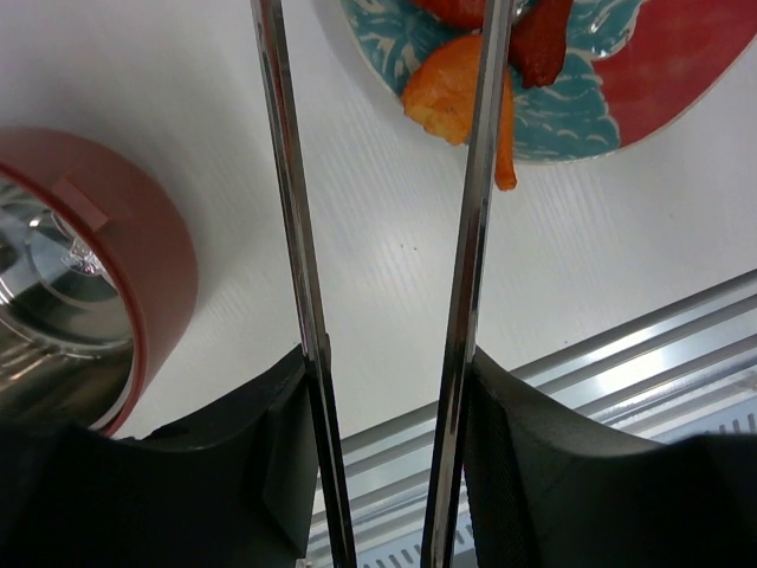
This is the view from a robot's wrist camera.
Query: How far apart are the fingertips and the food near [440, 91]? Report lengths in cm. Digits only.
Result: 11.9
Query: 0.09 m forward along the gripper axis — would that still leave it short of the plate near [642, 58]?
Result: Yes
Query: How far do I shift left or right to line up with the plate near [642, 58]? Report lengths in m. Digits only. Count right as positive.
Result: 0.126
